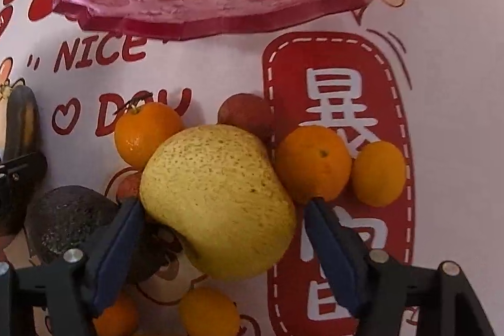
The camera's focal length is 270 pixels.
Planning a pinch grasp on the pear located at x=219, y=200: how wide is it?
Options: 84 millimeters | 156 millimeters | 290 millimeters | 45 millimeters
45 millimeters
